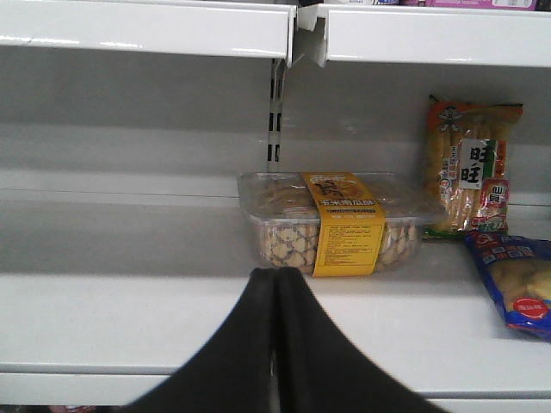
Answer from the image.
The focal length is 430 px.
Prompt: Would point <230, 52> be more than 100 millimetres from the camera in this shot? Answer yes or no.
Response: yes

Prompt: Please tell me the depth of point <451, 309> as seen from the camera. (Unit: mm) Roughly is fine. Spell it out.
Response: four hundred seventy-five millimetres

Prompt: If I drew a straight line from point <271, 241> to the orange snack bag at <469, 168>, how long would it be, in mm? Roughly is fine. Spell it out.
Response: three hundred sixteen millimetres

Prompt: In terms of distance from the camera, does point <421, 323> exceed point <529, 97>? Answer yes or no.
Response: no

